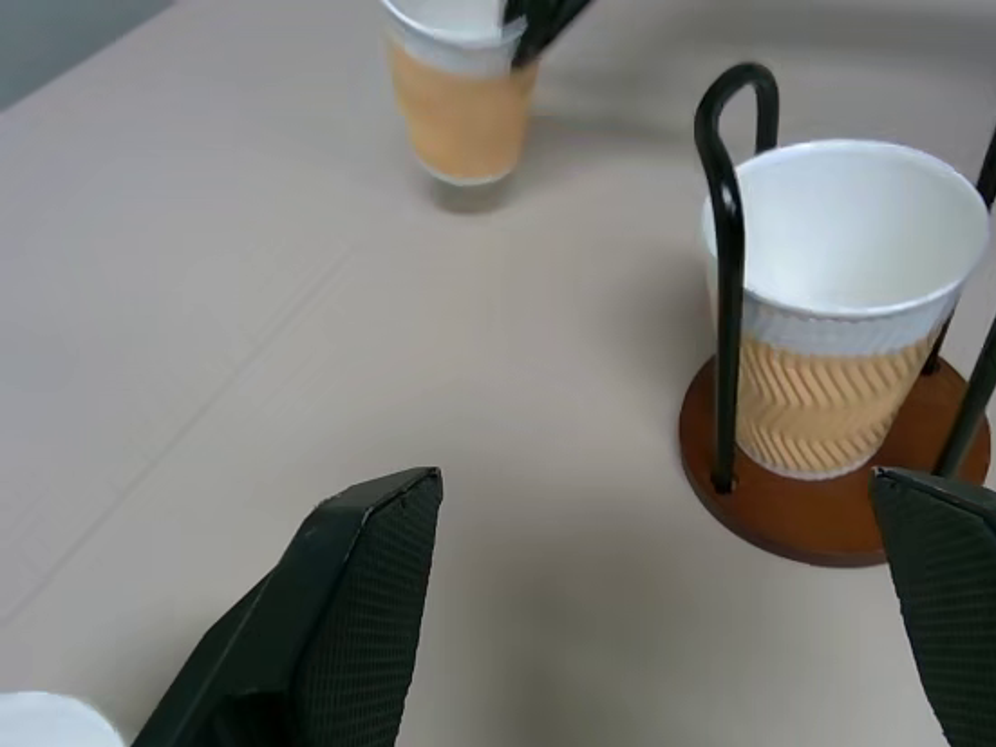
Check the length of the paper cup at x=864, y=230. Reply in plain English. Answer: Approximately 10.4 cm.
distance from camera to the paper cup at x=864, y=230? Reply in plain English. Answer: Its depth is about 22.2 cm.
I'm about to grab the paper cup at x=864, y=230. How wide is it? Reply in plain English. Answer: About 5.5 cm, judging by the image.
